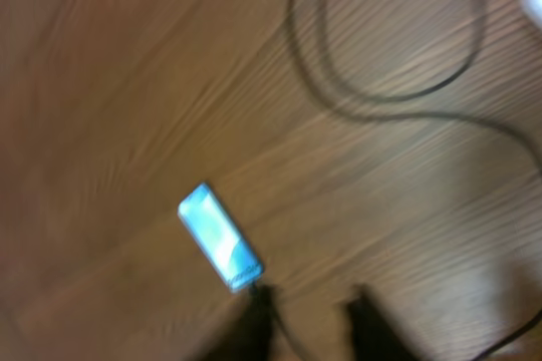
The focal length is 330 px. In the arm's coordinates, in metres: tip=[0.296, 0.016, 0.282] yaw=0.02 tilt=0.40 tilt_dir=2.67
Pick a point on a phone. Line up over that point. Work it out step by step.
Phone: at (219, 239)
Spot straight below the gripper: (412, 152)
Offset right in the image ~ -0.271 m
Offset up in the image ~ -0.151 m
Image right, in the arm's axes = (cos(yaw), sin(yaw)) = (cos(0.02), sin(0.02)) = (1.000, 0.020)
Image up, in the arm's axes = (-sin(yaw), cos(yaw)) = (-0.020, 1.000)
Move = offset right * image right + offset up * image up = -0.271 * (1.000, 0.020) + (-0.151) * (-0.020, 1.000) = (-0.268, -0.156) m
New position = tip + move = (0.296, 0.016) + (-0.268, -0.156) = (0.028, -0.140) m
Length of the move = sqrt((-0.268)**2 + (-0.156)**2) = 0.310 m
Lined up before the move (within 0.02 m)? 0.310 >= 0.02, so no
